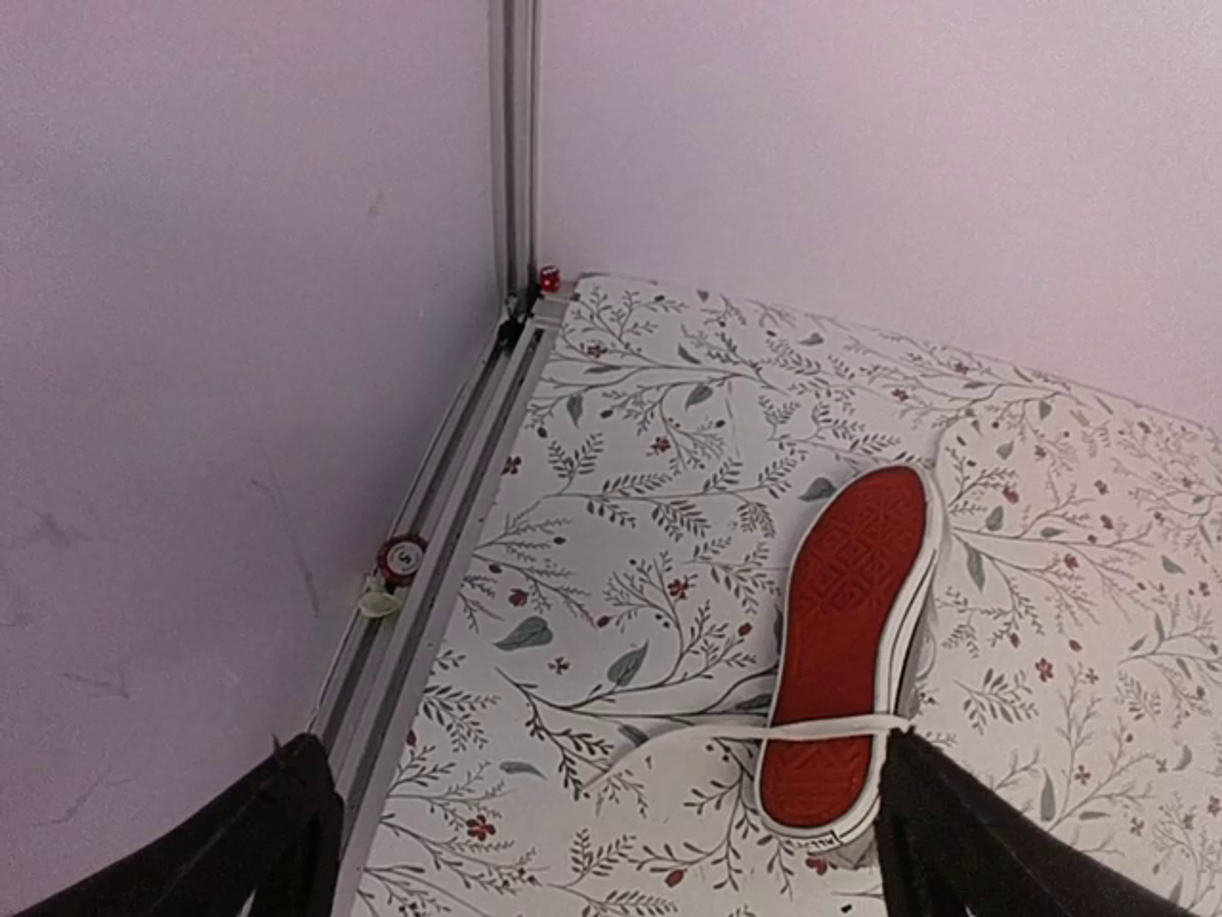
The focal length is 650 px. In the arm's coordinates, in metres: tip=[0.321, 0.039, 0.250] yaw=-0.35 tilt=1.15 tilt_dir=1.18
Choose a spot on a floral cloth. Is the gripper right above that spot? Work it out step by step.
Floral cloth: pixel (697, 419)
Spot straight below the gripper: (572, 868)
Error right in the image ≈ 0.086 m
Error up in the image ≈ 0.307 m
Image right, in the arm's axes = (cos(yaw), sin(yaw)) = (cos(-0.35), sin(-0.35)) = (0.939, -0.343)
Image up, in the arm's axes = (-sin(yaw), cos(yaw)) = (0.343, 0.939)
Move = error right · image right + error up · image up = 0.086 · (0.939, -0.343) + 0.307 · (0.343, 0.939) = (0.186, 0.259) m
Goal = tip + move = (0.321, 0.039) + (0.186, 0.259) = (0.507, 0.298) m
Length of the move = √(0.186² + 0.259²) = 0.319 m
Lined up (within 0.02 m)? 0.319 ≥ 0.02, so no
